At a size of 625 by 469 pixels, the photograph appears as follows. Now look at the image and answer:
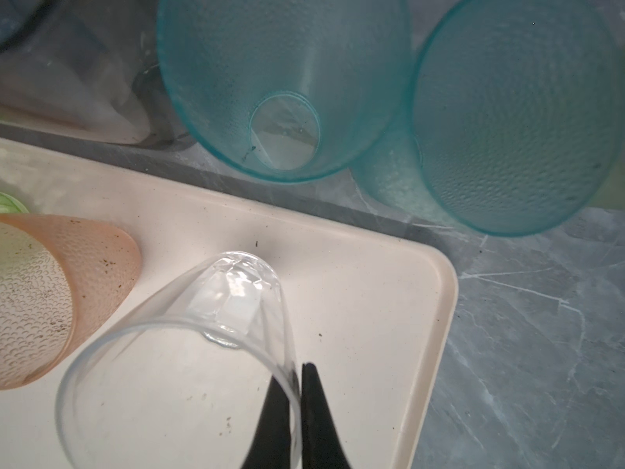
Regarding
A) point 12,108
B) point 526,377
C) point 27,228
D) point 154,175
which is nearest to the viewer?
point 12,108

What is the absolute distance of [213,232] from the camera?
0.191 metres

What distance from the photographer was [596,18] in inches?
3.50

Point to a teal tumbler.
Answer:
[283,81]

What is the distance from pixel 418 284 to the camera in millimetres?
214

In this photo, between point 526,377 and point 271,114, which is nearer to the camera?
point 271,114

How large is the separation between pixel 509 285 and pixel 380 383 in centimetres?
13.2

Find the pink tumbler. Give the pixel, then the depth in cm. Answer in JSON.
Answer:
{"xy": [3, 300], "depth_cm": 14.0}

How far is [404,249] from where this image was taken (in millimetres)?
208

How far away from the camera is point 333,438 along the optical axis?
0.214ft

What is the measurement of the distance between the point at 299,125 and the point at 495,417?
0.285 m

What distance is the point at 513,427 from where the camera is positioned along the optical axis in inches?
9.64

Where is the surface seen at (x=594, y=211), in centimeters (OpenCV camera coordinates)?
(23.3, -1.8, 23.0)

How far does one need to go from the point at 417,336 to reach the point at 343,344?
0.201ft

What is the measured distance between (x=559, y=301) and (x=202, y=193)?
303 millimetres

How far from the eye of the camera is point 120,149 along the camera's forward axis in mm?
179

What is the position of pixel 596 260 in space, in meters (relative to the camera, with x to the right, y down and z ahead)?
(0.240, 0.020, 0.235)

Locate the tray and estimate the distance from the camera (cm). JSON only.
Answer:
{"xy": [340, 284], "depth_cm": 20.7}

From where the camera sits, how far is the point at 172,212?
0.609 feet

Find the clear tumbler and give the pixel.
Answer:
[178, 345]

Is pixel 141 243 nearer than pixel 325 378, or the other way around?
pixel 141 243
